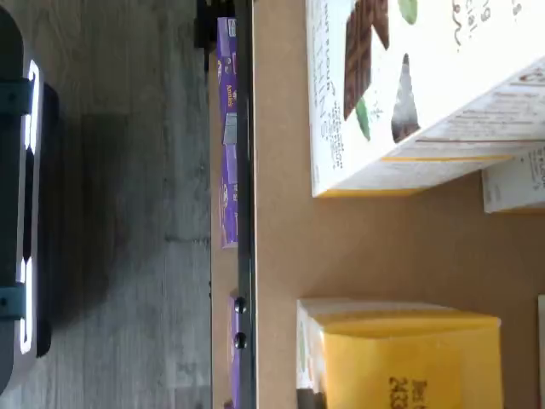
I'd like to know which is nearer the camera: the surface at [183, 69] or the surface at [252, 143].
The surface at [252, 143]
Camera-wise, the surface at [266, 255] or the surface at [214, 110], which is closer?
The surface at [266, 255]
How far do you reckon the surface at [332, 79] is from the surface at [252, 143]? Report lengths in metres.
0.072 metres
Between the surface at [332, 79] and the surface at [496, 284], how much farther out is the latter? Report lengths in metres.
0.060 metres
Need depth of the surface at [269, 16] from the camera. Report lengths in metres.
0.272 metres
